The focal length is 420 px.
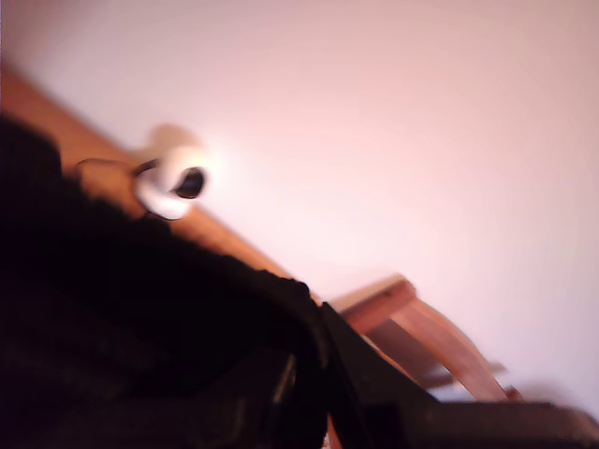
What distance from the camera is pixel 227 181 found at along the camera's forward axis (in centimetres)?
70.0

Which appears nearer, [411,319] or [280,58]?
[280,58]

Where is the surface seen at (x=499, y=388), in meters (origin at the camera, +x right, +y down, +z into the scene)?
(0.387, 0.328, 0.853)

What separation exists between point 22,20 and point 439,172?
621 mm

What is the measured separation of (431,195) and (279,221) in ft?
0.84

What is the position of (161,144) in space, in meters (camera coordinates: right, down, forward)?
(-0.228, -0.127, 0.678)

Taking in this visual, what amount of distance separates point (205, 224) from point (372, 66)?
381 mm

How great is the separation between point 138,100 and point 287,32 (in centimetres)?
25.4

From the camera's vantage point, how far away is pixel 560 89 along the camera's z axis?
51.6cm

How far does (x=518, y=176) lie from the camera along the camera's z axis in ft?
1.95

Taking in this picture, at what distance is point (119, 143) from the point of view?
0.69 m

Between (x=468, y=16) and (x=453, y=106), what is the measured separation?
0.349ft

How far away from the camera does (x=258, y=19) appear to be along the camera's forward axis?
52.9 centimetres

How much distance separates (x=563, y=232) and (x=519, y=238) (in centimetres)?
5.9

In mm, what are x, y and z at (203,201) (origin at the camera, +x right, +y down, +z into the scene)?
(-175, -40, 735)

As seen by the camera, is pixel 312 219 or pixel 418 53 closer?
pixel 418 53

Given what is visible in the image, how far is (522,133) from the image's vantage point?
1.831 ft

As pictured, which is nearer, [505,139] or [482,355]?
[505,139]

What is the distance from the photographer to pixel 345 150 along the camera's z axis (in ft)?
2.04

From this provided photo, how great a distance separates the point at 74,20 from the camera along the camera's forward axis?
57.4cm

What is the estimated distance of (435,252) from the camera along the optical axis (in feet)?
2.32
